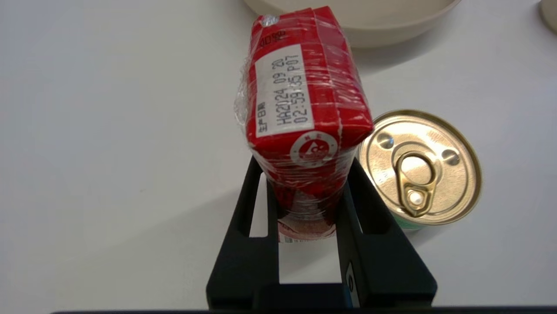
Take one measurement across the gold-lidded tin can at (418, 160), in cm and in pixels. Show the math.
Actual size ~ 6.7 cm
Edge pixels: (388, 112), (456, 219)
Size in the image = sqrt((456 - 388)**2 + (219 - 112)**2) = 127 px
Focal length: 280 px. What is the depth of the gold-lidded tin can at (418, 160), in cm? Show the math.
Depth = focal length * actual size / size in the image = 280 * 6.7 / 127 = 14.8 cm
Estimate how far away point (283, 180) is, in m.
0.076
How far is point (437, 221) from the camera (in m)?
0.140
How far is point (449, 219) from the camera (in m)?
0.140
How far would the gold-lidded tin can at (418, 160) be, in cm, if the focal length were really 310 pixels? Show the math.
Depth = focal length * actual size / size in the image = 310 * 6.7 / 127 = 16.4 cm
